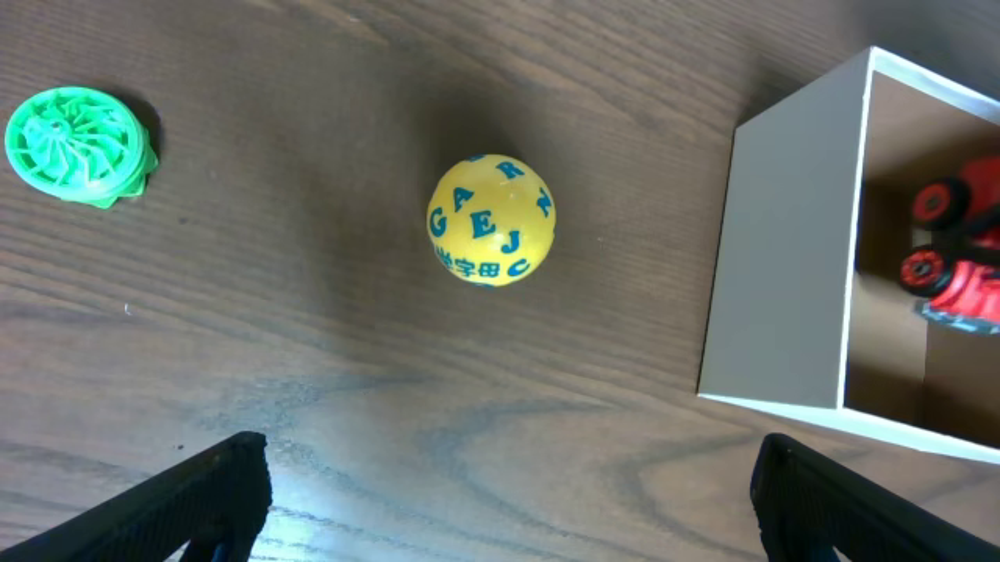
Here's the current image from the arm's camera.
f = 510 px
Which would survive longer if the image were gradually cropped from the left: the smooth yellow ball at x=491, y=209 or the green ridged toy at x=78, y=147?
the smooth yellow ball
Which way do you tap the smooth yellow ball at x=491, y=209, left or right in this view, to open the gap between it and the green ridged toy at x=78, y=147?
right
